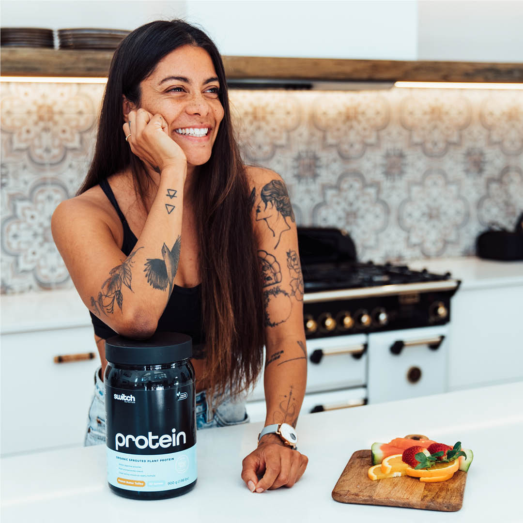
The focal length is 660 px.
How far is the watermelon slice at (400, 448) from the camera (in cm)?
99.7
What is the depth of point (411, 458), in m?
0.946
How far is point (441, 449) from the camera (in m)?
0.967
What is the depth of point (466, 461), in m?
0.961
